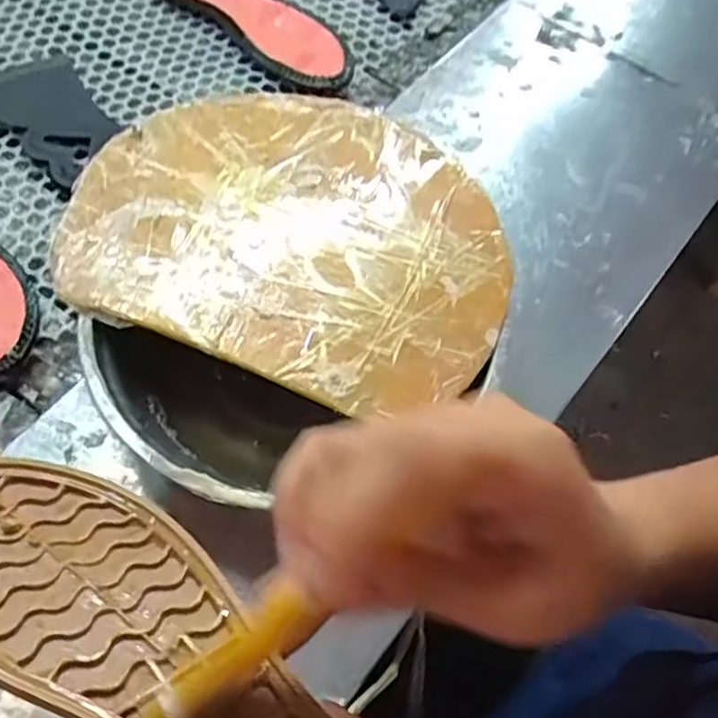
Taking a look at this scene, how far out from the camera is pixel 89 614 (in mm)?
234

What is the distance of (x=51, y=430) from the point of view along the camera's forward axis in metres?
0.395

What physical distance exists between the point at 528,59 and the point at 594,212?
0.565 feet

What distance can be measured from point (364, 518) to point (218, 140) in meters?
0.318

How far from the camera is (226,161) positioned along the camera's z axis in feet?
1.381

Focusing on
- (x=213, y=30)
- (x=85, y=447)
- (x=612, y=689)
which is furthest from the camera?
(x=213, y=30)

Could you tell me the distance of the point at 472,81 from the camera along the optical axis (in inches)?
22.84

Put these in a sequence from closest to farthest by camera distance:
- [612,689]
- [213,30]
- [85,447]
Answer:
[612,689]
[85,447]
[213,30]

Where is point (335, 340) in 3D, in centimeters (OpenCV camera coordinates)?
(-1.3, -0.8, 36.4)

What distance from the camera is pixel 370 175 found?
42.8 cm

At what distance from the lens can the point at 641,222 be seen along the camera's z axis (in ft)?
1.787

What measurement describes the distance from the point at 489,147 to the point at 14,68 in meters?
0.374

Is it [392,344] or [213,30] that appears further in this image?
[213,30]

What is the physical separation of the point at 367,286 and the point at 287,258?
0.152 ft

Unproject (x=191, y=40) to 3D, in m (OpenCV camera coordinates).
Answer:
(-0.139, -0.258, 0.606)

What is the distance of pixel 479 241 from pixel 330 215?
0.276 feet

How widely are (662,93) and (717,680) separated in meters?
0.476

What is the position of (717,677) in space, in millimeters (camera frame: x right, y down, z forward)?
(137, 123, 267)

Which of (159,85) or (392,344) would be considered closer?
(392,344)

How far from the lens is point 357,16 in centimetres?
64.0

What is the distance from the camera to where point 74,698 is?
0.206 metres

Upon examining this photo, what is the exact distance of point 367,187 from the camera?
419mm

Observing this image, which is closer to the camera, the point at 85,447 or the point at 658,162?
the point at 85,447
